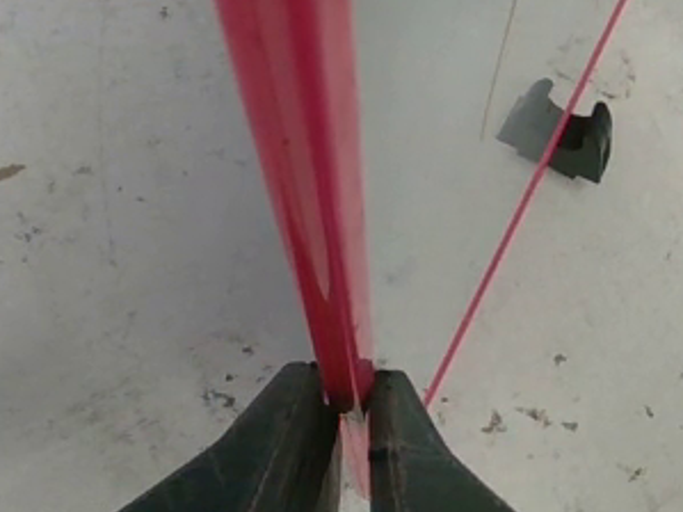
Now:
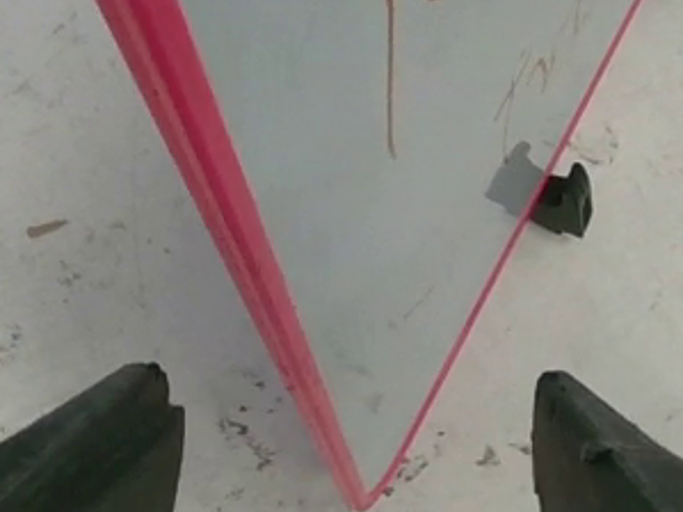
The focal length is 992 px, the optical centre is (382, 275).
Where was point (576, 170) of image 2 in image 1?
[599, 109]
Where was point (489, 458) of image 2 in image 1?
[495, 424]
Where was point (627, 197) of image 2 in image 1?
[644, 136]
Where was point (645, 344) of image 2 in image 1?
[659, 296]
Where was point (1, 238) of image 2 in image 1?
out of view
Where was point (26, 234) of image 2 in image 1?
out of view
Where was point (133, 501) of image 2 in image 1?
on the gripper
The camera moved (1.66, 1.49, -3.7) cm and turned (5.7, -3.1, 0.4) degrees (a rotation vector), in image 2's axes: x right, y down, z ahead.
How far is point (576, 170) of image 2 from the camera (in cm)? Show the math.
Match in image 1: (599, 109)
Lens distortion: small
Corrected for the turn = (599, 109) rotated by (-5.7, 3.1, -0.4) degrees = (652, 206)
Shift in x = 652 - 576 = 76 px
Pixels from centre = 652 - 382 = 270 px
Depth = (focal length * move right - pixels from centre * move ahead) / shift = (992 * 1.66 - 270 * (-3.7)) / 76 = (1646.72 - (-999)) / 76 = 2645.72 / 76 = 34.8 cm
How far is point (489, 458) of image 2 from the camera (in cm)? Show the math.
Match in image 1: (495, 424)
Lens distortion: small
Corrected for the turn = (495, 424) rotated by (-5.7, 3.1, -0.4) degrees = (554, 527)
Shift in y = 527 - 458 = 69 px
Pixels from centre = 527 - 275 = 252 px
Depth = (focal length * move down - pixels from centre * move ahead) / shift = (992 * 1.49 - 252 * (-3.7)) / 69 = (1478.08 - (-932.4)) / 69 = 2410.48 / 69 = 34.9 cm
